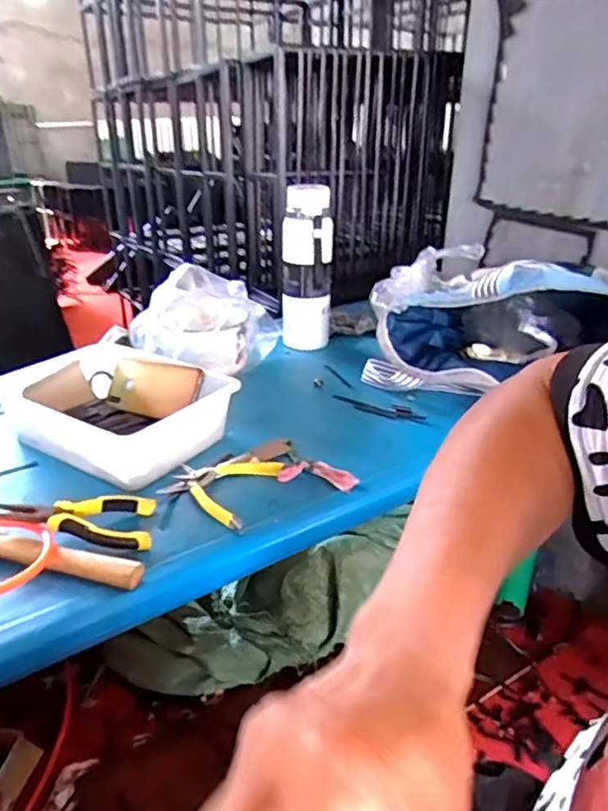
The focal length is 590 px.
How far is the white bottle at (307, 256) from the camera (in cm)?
105.6
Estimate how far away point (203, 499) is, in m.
0.649
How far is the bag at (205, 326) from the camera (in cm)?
98.4
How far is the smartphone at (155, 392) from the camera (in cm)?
82.2
